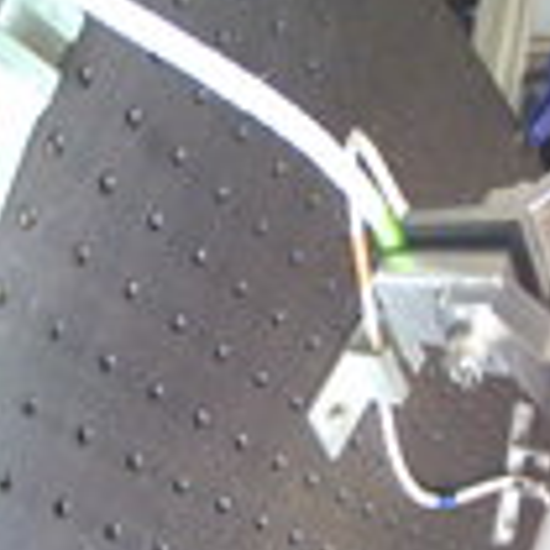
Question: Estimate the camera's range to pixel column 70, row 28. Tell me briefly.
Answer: Looks like 8 inches.

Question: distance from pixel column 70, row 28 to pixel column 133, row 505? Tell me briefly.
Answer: About 6 inches, straight-line.

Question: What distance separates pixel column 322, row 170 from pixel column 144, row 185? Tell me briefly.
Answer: Approximately 4 inches.

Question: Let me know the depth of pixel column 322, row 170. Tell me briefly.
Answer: Somewhere near 12 inches.

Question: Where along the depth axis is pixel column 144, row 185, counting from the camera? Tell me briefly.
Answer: About 9 inches from the camera.

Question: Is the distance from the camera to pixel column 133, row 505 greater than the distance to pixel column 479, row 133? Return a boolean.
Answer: False

